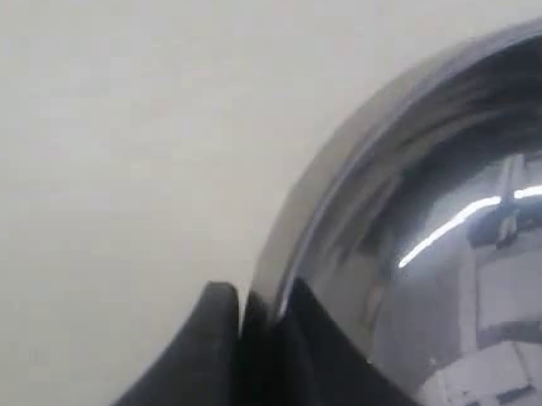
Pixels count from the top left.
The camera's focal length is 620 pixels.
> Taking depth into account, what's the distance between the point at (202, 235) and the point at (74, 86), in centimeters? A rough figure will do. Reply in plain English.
Roughly 7 cm.
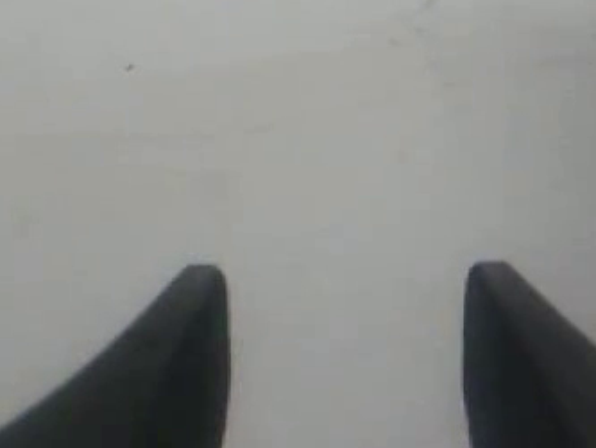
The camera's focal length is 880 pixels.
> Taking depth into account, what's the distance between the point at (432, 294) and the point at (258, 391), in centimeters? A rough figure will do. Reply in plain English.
Roughly 5 cm.
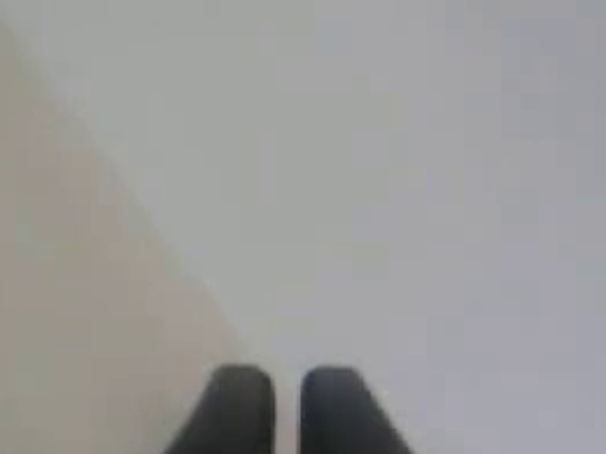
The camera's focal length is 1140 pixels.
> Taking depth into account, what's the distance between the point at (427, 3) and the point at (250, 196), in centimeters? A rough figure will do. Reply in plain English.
Roughly 18 cm.
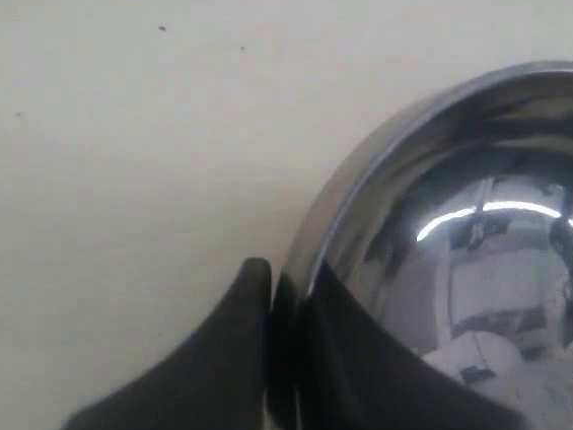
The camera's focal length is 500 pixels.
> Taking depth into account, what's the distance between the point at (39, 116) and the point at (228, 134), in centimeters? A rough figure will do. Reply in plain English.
Roughly 6 cm.
